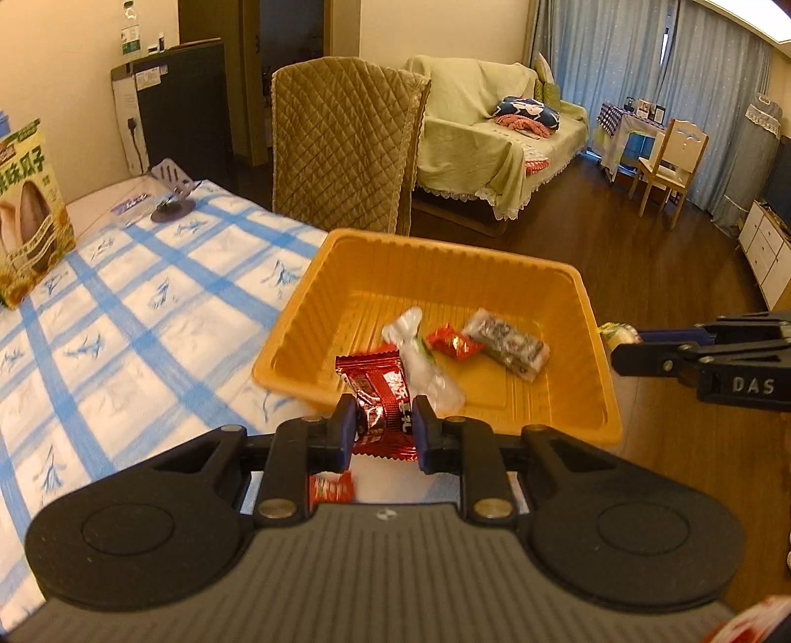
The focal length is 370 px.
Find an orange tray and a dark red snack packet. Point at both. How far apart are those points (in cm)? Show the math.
Orange tray: pixel (361, 280), depth ≈ 40.2 cm
Dark red snack packet: pixel (446, 340), depth ≈ 33.9 cm
Difference in the image plane ≈ 10.3 cm
Depth difference = 40.2 − 33.9 = 6.3 cm
Total distance = √(difference in the image plane² + depth difference²) = √(10.3² + 6.3²) = 12.1 cm
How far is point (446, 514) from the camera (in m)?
0.059
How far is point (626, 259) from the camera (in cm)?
195.0
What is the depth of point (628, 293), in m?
1.693
